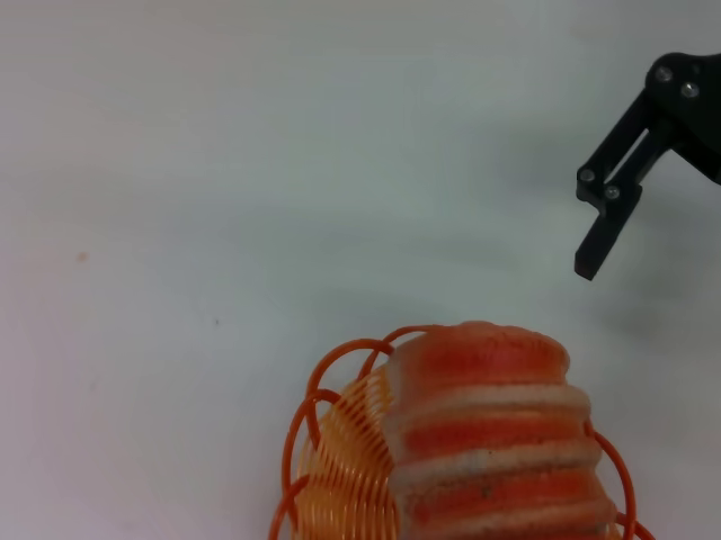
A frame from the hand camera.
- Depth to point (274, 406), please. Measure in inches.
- approximately 11.9 inches
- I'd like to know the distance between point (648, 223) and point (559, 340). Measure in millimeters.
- approximately 86 millimeters
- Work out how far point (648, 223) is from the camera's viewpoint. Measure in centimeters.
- approximately 35.1 centimeters
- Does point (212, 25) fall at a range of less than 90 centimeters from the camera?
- yes
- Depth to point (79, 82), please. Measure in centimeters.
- approximately 41.8 centimeters
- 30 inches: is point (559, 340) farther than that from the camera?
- no
